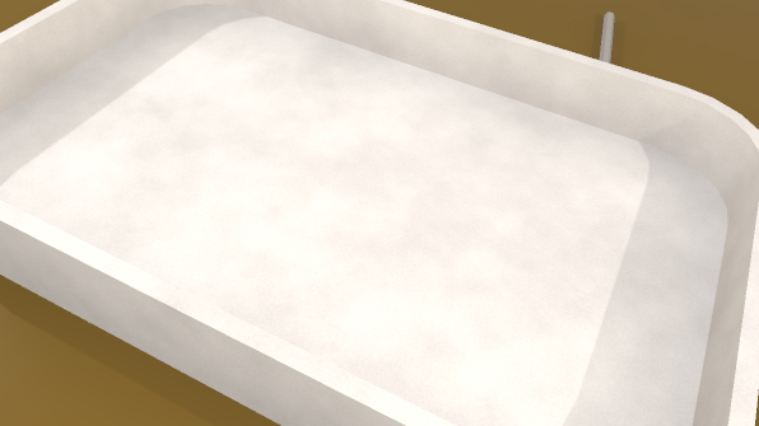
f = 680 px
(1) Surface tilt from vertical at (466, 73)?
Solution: around 0 deg
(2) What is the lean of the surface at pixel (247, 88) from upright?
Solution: around 90 deg
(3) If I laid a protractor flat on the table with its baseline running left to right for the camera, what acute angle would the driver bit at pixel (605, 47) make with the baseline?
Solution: around 74 deg
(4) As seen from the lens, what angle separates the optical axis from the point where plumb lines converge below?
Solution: around 45 deg
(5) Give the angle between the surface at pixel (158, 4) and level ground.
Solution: around 90 deg
